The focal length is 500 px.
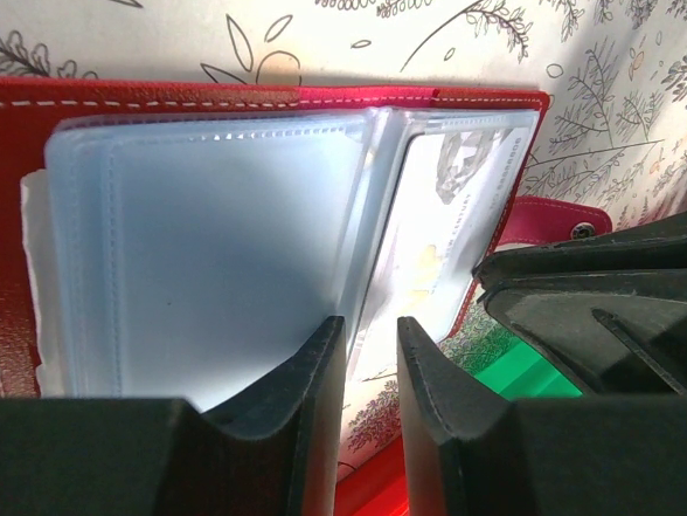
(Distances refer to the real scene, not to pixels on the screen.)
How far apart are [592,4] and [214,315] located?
15.0 cm

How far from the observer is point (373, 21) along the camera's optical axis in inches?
4.22

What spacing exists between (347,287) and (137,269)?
0.060 m

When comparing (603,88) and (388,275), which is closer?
(388,275)

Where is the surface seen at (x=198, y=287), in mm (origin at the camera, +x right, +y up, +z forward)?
(-29, -6, 104)

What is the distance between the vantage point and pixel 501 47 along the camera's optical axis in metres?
0.138

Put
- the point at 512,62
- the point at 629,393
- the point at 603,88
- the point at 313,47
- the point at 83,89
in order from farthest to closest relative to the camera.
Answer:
1. the point at 603,88
2. the point at 629,393
3. the point at 512,62
4. the point at 313,47
5. the point at 83,89

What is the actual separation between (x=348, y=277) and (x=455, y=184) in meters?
0.041

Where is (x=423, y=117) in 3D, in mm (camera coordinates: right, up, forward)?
(20, 35, 123)

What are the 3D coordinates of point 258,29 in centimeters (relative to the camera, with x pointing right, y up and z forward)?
(-1.5, 4.2, 9.3)

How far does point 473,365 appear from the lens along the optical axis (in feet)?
0.846

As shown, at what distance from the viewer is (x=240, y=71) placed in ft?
0.312

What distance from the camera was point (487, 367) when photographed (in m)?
0.266

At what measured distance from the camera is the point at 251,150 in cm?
9.6

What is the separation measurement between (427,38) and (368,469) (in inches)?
7.33

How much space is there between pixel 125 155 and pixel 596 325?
0.481ft

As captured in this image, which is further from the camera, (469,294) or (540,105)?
(469,294)

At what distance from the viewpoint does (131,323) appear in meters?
0.097

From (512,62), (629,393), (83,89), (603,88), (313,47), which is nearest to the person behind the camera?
(83,89)

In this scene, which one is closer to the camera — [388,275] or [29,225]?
[29,225]

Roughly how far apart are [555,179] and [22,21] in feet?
0.617

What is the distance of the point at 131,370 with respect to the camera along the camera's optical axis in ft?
0.337

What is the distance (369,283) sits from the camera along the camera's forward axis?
0.143 metres
